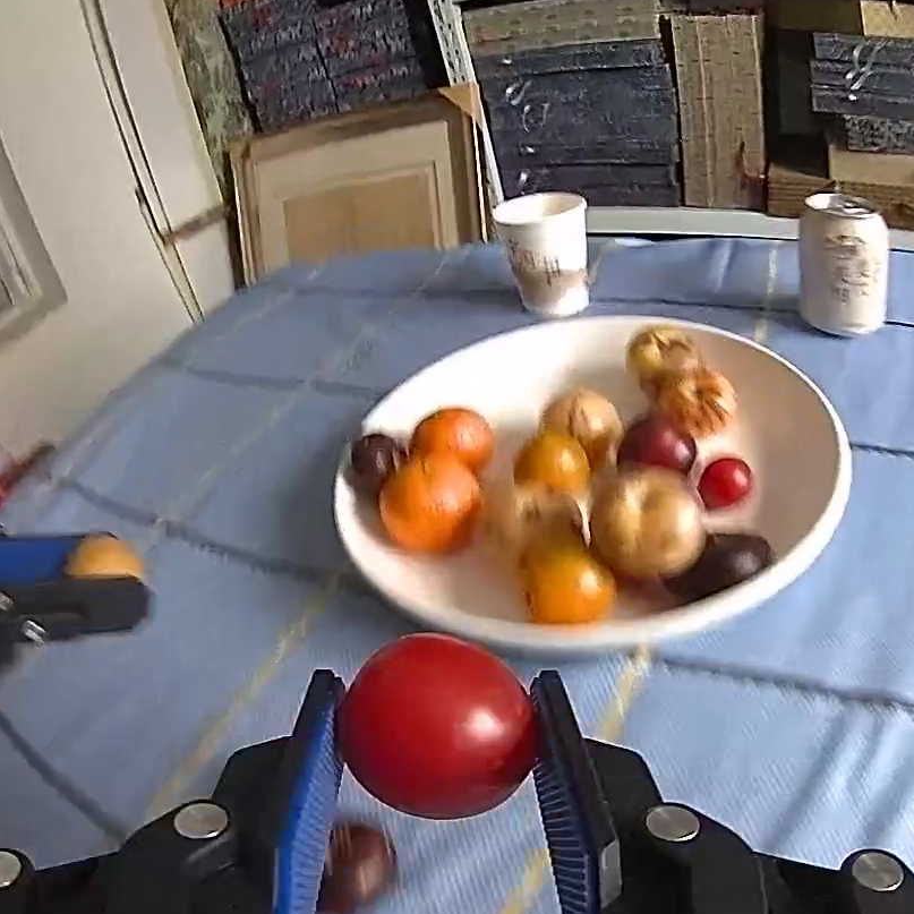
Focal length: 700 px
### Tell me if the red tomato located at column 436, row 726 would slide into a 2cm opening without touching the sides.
no

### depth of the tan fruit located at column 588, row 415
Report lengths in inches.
13.6in

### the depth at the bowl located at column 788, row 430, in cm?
32.6cm

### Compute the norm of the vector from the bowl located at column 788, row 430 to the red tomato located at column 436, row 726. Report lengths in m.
0.294m

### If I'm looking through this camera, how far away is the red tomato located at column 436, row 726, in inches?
4.2in

